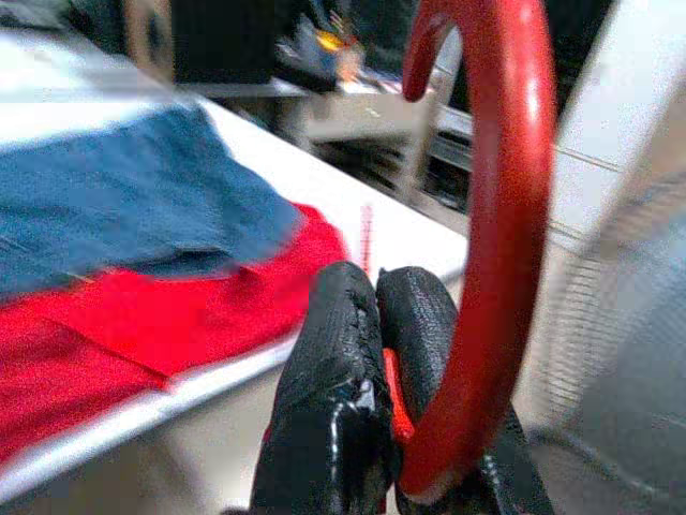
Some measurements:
**Question:** Give me the range from the camera to the spot at pixel (x=115, y=161). Report lengths in centimeters. Leave out the unit.
**Answer:** 36.7

**Question:** I need to know: is the spot at pixel (x=77, y=420) over 30 cm from the camera? (Y/N)
**Answer:** N.

**Question:** Estimate the distance between the camera and the spot at pixel (x=407, y=428). Report lengths in centimeters. Leave out the unit.
**Answer:** 6.0

**Question:** At what distance from the camera does the spot at pixel (x=286, y=260) appear (centimeters)? Leave out the unit.
**Answer:** 35.7

**Question:** How far does the spot at pixel (x=205, y=187) lie from the point of view of this shot (centimeters)? Leave out the unit.
**Answer:** 39.0

